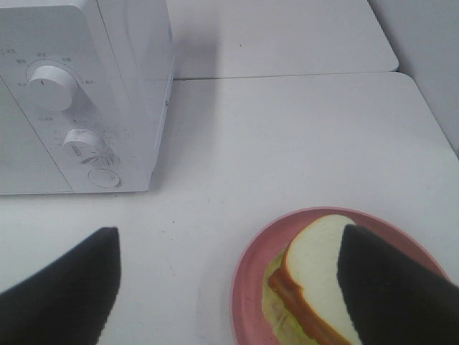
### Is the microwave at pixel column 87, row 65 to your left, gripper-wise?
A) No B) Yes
B

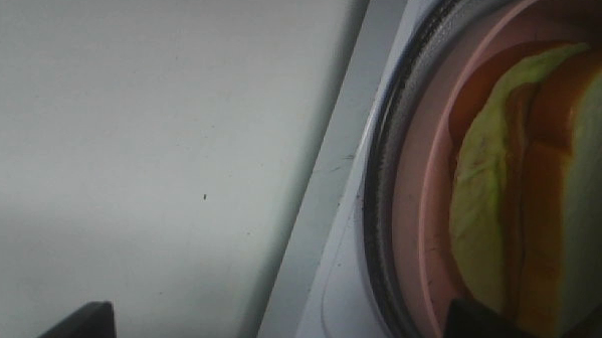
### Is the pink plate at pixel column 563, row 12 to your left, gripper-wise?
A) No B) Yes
A

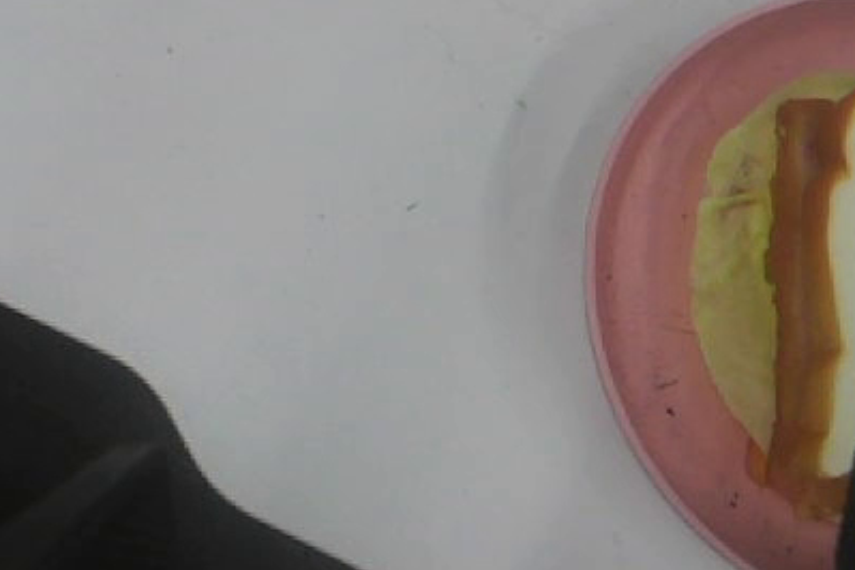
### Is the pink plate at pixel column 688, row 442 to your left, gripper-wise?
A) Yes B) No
B

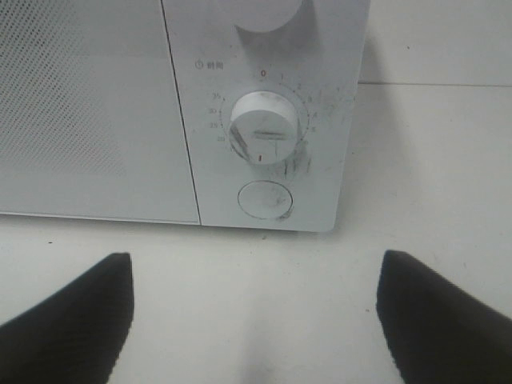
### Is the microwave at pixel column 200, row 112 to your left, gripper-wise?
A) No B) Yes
B

